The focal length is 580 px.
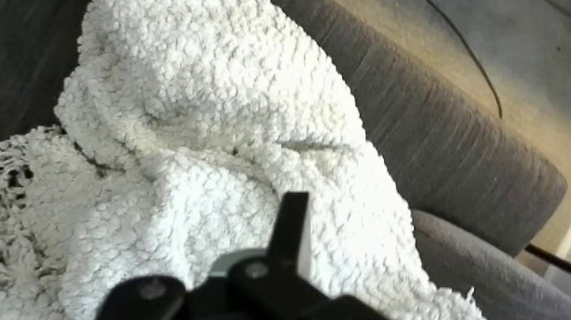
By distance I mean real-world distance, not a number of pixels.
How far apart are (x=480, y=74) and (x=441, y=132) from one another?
55.1 centimetres

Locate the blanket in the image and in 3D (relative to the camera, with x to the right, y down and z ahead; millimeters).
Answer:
(204, 75), at (-85, -91, 630)

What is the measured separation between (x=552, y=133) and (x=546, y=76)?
14.1 cm

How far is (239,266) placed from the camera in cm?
11.8

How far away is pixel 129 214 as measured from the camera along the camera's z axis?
530mm

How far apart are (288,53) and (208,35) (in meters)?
0.093

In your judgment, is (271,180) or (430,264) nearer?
(271,180)

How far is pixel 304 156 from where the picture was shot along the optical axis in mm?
611

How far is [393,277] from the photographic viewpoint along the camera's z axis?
632 millimetres

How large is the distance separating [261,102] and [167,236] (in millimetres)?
182

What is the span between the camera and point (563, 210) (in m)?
1.391

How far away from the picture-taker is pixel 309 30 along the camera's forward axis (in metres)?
0.762

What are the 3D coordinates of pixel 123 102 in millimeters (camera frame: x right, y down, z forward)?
(-181, -66, 683)

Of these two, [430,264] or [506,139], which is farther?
[506,139]

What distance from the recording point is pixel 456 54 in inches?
49.88

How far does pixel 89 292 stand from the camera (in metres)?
0.520

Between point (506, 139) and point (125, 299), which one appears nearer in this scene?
point (125, 299)

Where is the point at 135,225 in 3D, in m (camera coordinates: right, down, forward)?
(-0.128, 0.057, 0.525)
